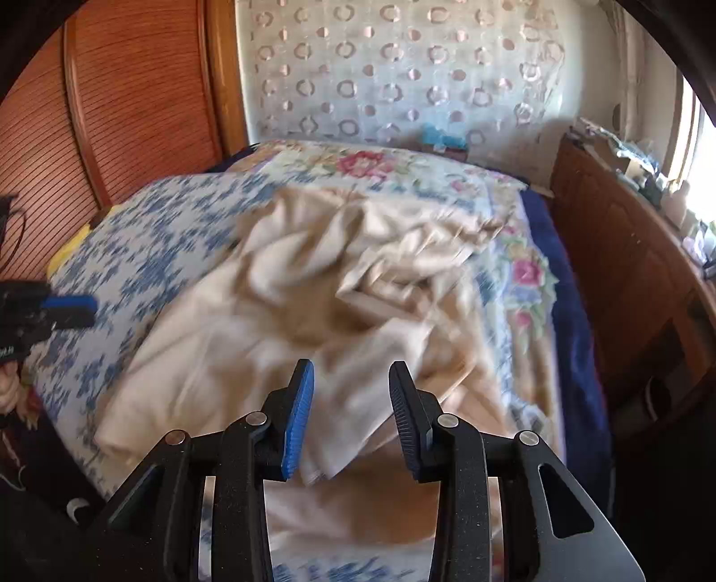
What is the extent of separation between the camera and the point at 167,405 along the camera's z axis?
0.507 ft

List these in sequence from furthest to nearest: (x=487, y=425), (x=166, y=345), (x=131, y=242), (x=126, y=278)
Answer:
1. (x=131, y=242)
2. (x=126, y=278)
3. (x=166, y=345)
4. (x=487, y=425)

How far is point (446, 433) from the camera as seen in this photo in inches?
2.72

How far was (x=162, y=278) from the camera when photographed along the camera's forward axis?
0.251 metres

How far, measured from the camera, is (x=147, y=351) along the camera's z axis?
179 millimetres

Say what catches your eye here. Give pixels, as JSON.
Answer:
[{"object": "slatted wooden panel", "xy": [112, 112]}]

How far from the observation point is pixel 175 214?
1.134 ft

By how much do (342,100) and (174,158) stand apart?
1309 mm

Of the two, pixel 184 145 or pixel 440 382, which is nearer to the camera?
pixel 440 382

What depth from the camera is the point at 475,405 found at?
144 mm

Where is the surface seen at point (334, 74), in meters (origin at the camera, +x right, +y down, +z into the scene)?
(-0.115, -1.596, 1.492)

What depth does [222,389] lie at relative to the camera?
0.168 m

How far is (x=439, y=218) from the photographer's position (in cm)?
28.7

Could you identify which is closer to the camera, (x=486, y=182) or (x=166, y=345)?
(x=166, y=345)

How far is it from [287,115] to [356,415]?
232.4 centimetres

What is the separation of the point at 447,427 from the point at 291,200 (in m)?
0.300

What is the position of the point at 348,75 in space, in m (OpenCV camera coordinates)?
(-0.015, -1.566, 1.481)

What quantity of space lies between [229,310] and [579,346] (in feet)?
2.255
